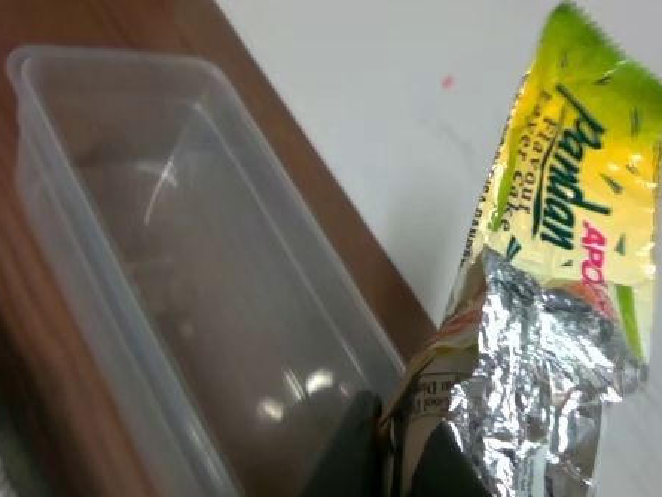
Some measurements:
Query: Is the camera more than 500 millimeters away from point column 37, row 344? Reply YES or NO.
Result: NO
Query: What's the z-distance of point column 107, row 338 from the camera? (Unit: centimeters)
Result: about 31.0 centimeters
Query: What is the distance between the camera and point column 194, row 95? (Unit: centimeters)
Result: about 37.5 centimeters
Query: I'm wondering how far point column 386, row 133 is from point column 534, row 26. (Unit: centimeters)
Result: about 16.0 centimeters
